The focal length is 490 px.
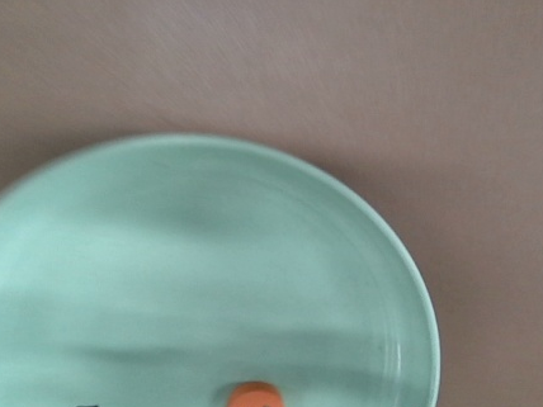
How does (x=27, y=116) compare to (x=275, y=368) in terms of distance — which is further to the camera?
(x=275, y=368)

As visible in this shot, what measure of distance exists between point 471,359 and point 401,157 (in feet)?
0.330

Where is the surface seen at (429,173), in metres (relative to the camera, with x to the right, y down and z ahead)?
(0.066, -0.012, 0.204)

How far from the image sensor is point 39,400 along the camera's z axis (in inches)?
7.82

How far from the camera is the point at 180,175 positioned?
18.5 centimetres

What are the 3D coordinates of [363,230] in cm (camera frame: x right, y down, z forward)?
(3.5, 1.0, 18.8)

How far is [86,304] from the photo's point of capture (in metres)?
0.195

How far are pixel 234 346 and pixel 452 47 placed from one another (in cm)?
15.0

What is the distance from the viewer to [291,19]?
190 millimetres

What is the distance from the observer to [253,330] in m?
0.205

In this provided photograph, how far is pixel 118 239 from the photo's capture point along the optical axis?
191 millimetres

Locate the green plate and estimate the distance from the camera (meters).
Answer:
(24, 254), 0.182 meters

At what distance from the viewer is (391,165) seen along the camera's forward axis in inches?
7.96

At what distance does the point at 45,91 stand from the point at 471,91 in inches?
6.51

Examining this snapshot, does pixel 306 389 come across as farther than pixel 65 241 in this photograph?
Yes

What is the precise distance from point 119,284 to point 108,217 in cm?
2.8

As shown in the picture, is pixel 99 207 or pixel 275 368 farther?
pixel 275 368

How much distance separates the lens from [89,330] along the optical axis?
0.197 m
